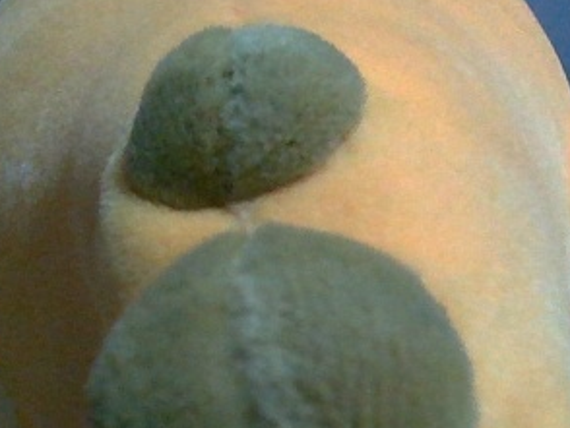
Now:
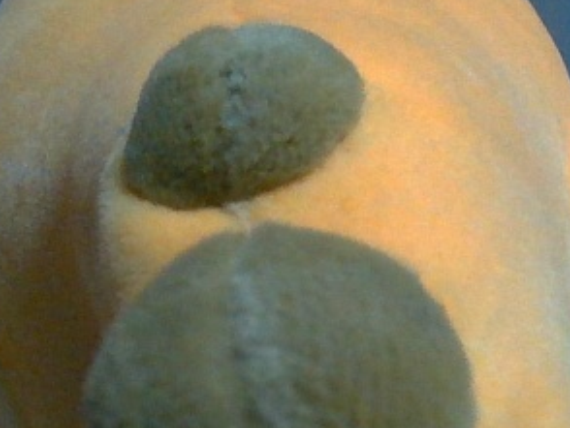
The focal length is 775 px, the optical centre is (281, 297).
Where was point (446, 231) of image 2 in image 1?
moved
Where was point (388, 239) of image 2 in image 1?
moved
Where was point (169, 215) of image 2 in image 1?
moved
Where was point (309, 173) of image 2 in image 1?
moved
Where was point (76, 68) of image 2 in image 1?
moved
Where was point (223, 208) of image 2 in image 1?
moved
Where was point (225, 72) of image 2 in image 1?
moved
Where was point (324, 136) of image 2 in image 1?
moved
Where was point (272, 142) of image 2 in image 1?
moved
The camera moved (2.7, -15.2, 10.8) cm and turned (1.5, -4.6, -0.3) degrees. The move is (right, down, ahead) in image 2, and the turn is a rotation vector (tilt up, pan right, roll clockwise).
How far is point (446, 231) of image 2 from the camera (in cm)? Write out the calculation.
Same point in image 1: it moved, so can't triangulate
Depth by eye ≈ 6.6 cm
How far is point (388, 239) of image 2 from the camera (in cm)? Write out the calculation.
Same point in image 1: it moved, so can't triangulate
Depth by eye ≈ 6.3 cm
